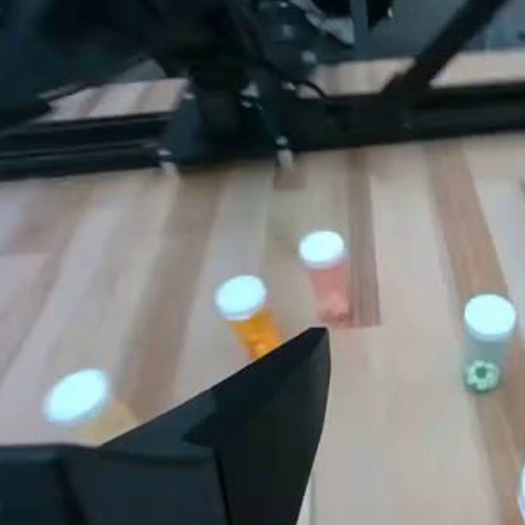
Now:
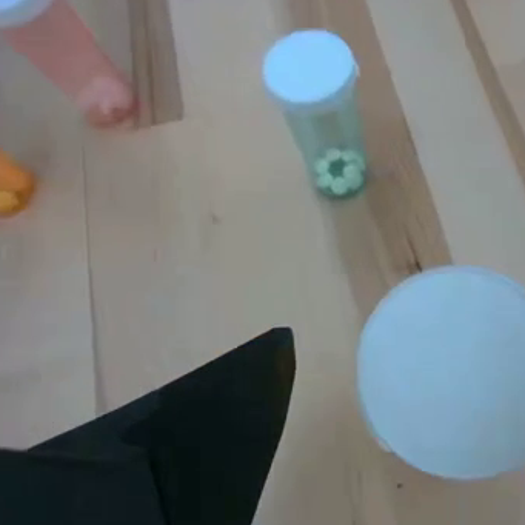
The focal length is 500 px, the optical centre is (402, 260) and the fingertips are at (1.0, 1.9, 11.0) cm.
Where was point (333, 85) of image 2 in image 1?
[505, 327]
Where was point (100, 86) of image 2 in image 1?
[339, 300]
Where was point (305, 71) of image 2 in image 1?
[490, 318]
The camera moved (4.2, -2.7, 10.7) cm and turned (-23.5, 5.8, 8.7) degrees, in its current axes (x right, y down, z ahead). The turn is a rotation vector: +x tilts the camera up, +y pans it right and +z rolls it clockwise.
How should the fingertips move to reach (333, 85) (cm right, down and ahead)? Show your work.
Same point in image 1: (505, 327)
Lens distortion: small
Corrected for the turn = (505, 327) rotated by (23.5, -5.8, -8.7) degrees = (448, 106)
Disparity in x = 448 - 333 = 115 px
Pixels from centre = 448 - 402 = 46 px
Depth = (focal length * move right - pixels from centre * move ahead) / disparity = (500 * 4.2 - 46 * 10.7) / 115 = (2100 - 492.2) / 115 = 1607.8 / 115 = 14.0 cm
Right of the camera = (x - centre x) * depth / focal length = (333 - 402) * 14.0 / 500 = -1.9 cm
Down from the camera = (y - centre y) * depth / focal length = (85 - 260) * 14.0 / 500 = -4.9 cm
Offset = (right, down, depth) - fingertips = (-1.9, -4.9, 14.0) - (1.0, 1.9, 11.0) = (-2.9, -6.8, 3.0) cm
Would the fingertips close on that exact spot? no
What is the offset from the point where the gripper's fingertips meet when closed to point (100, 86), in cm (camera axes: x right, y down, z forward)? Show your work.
Same point in image 1: (339, 300)
Lens distortion: small
Corrected for the turn = (339, 300) rotated by (23.5, -5.8, -8.7) degrees = (273, 102)
Disparity in x = 273 - 100 = 173 px
Pixels from centre = 273 - 402 = -129 px
Depth = (focal length * move right - pixels from centre * move ahead) / disparity = (500 * 4.2 - (-129) * 10.7) / 173 = (2100 - (-1380.3)) / 173 = 3480.3 / 173 = 20.1 cm
Right of the camera ≈ -12.3 cm
Down from the camera ≈ -7.1 cm
Offset = (right, down, depth) - fingertips = (-12.3, -7.1, 20.1) - (1.0, 1.9, 11.0) = (-13.3, -9.0, 9.1) cm
Would the fingertips close on that exact spot? no
